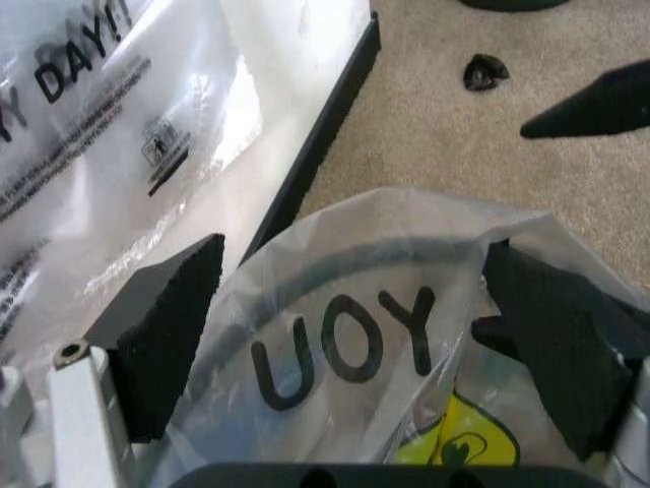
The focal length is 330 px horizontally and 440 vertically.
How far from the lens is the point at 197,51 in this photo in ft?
0.754

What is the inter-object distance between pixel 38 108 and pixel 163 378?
0.556 ft

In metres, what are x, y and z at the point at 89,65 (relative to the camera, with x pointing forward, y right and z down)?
(0.189, -0.135, -0.079)

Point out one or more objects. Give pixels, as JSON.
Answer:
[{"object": "garbage bag", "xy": [345, 347]}]

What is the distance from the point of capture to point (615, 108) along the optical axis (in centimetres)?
15.7

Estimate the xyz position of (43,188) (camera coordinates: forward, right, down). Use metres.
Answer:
(0.198, -0.170, -0.027)

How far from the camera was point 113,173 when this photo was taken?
219 mm

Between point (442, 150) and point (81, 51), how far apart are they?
0.434 metres

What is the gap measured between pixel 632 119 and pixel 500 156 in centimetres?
31.8

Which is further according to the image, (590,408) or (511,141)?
(511,141)

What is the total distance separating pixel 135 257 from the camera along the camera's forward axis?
257 millimetres

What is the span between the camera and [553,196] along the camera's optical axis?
41.1 cm

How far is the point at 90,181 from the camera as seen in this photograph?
212mm

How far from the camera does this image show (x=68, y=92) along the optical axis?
18.6 centimetres

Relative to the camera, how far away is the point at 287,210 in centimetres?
47.7

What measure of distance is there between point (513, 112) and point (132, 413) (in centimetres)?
54.2

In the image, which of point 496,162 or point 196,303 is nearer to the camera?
point 196,303

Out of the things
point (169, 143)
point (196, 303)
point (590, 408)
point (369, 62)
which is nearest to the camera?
point (590, 408)
